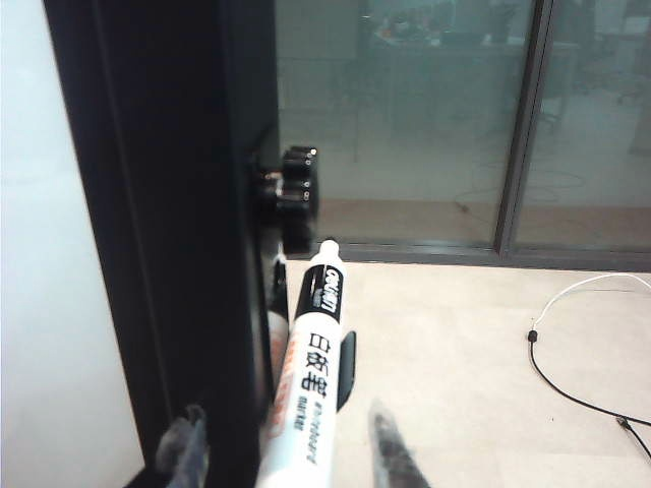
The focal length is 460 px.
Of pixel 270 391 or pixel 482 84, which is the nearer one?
pixel 270 391

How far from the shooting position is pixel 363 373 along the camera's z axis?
1362mm

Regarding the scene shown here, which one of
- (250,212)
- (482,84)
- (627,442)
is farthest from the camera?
(482,84)

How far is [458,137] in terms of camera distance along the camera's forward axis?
171.0cm

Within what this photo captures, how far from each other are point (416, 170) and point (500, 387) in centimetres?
83.9

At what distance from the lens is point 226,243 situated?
8.2 cm

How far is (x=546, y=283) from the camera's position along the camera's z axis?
1.856 meters

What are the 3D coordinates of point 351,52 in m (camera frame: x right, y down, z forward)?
(0.068, -0.648, 1.579)

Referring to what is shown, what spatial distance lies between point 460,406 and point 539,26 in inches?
47.46

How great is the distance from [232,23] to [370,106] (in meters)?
1.667

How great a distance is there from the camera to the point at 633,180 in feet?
5.756

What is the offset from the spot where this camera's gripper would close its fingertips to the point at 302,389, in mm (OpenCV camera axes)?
(2, -4, 9)

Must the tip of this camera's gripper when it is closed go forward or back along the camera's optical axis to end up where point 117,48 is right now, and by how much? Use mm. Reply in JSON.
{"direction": "back", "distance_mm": 25}

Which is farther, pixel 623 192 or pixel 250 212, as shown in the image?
pixel 623 192

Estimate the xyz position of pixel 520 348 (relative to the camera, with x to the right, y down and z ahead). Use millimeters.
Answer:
(604, 338, 1484)

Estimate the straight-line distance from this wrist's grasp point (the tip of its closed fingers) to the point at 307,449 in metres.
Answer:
0.007

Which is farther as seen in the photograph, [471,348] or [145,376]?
[471,348]

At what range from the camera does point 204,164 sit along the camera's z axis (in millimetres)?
76

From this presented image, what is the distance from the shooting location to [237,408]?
9.8 cm

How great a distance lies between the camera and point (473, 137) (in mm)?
1709

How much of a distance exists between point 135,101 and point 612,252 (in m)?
2.179

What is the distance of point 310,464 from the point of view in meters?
0.090

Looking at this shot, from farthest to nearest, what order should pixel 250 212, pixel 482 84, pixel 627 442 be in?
pixel 482 84 → pixel 627 442 → pixel 250 212

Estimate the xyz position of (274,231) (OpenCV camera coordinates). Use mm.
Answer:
(-12, -2, 94)

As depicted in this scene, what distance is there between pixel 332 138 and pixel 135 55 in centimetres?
169.0

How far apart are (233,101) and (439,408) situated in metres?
1.298

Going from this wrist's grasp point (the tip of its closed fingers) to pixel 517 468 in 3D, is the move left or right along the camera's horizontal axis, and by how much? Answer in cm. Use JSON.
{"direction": "right", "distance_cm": 44.1}
